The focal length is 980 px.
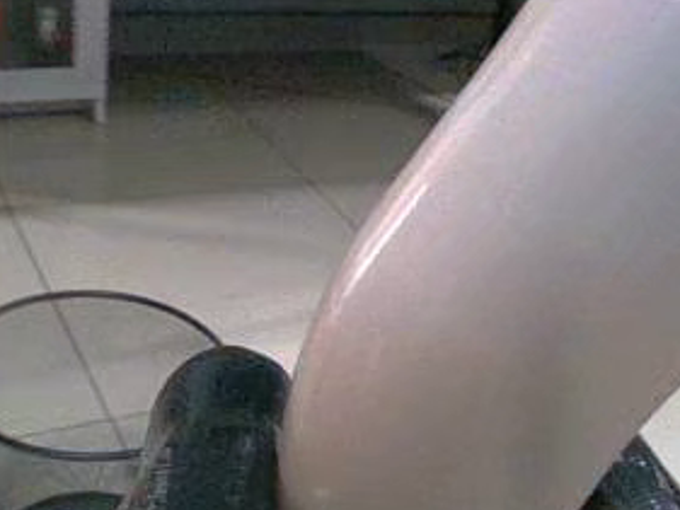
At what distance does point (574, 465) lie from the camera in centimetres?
6.1

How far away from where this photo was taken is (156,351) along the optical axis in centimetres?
83.6

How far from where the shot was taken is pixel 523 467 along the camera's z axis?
6.0 centimetres

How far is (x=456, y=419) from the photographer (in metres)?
0.059

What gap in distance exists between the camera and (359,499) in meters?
0.063

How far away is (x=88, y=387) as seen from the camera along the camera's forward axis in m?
0.848

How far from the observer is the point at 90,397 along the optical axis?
0.854 meters
